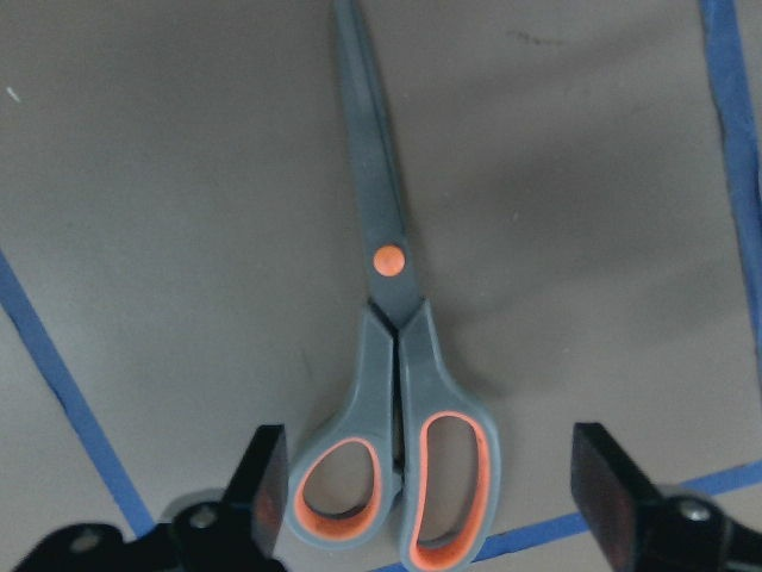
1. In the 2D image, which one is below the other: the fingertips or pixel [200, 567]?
Pixel [200, 567].
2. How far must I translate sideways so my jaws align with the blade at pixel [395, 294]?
8 mm left.
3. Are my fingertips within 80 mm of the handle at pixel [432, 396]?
Yes.
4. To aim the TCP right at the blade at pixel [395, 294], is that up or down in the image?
Up.
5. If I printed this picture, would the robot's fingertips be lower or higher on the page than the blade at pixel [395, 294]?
Lower.
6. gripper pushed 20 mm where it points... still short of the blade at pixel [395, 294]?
Yes.
